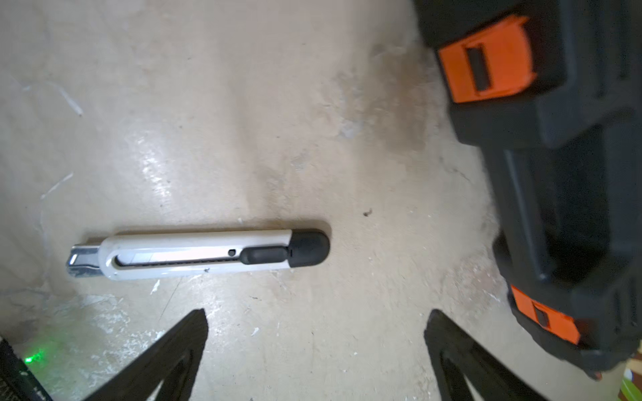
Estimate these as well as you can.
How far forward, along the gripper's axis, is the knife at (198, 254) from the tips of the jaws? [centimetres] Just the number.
5.5
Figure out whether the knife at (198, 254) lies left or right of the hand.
left
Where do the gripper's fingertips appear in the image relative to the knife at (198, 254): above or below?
below
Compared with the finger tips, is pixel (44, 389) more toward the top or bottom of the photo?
bottom
